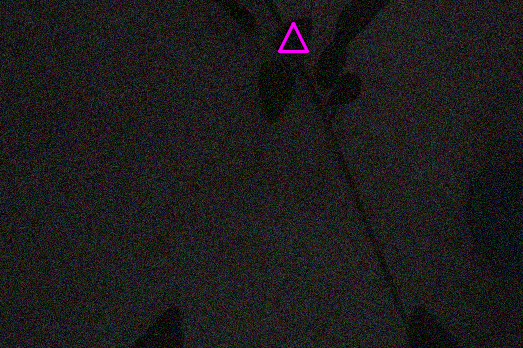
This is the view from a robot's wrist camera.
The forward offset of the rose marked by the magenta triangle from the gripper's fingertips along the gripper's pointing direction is 21.2 cm.
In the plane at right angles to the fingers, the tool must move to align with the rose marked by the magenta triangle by 0.4 cm to the right and 5.6 cm up.
